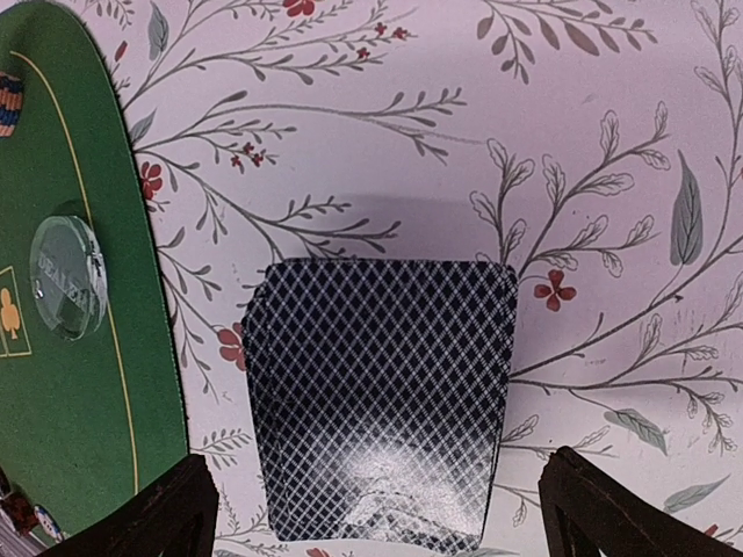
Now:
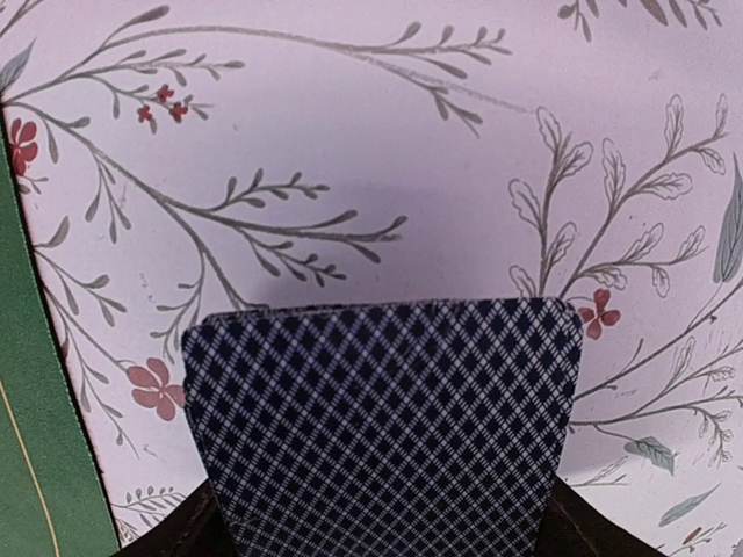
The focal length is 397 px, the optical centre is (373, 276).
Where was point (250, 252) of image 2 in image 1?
[303, 247]
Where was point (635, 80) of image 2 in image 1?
[569, 106]
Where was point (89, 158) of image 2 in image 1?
[200, 189]
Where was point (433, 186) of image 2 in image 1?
[417, 200]
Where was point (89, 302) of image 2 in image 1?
[196, 284]
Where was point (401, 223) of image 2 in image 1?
[397, 225]
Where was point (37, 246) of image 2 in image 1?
[160, 247]
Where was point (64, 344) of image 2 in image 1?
[174, 315]
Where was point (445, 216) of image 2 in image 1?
[426, 219]
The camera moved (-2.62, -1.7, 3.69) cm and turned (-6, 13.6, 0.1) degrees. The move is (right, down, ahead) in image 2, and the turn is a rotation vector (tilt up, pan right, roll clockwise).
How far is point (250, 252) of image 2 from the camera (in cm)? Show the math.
In image 1: (303, 247)
Lens distortion: small
With the camera's turn undone = (303, 247) rotated by (6, -13.6, -0.1) degrees = (198, 201)
Disparity in x = 198 - 250 = -52 px
Pixels from centre = 198 - 373 = -175 px
Depth = (focal length · move right - pixels from centre · move ahead) / disparity = (397 · (-2.62) - (-175) · 3.69) / (-52) = (-1040.14 - (-645.75)) / (-52) = -394.39 / (-52) = 7.6 cm
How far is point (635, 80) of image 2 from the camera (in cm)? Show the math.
In image 1: (569, 106)
Lens distortion: too large to triangulate
Depth ≈ 6.9 cm
